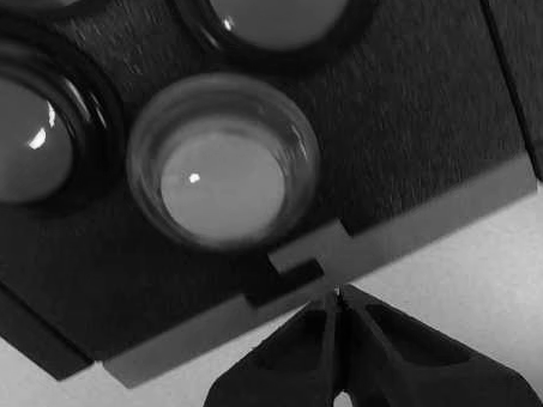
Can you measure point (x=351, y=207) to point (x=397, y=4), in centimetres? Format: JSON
{"value_cm": 3.8}

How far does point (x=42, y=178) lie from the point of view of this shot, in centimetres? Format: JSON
{"value_cm": 8.4}

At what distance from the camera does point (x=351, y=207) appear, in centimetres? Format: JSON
{"value_cm": 10.1}

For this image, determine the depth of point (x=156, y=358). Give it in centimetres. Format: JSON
{"value_cm": 11.5}

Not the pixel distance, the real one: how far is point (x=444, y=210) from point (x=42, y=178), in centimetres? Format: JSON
{"value_cm": 7.2}

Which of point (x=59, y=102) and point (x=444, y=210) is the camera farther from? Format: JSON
{"value": "point (x=444, y=210)"}

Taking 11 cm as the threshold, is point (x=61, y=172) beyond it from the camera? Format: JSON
{"value": false}

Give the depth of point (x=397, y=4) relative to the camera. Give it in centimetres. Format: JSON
{"value_cm": 8.3}

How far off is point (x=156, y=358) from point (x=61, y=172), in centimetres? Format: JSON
{"value_cm": 5.1}

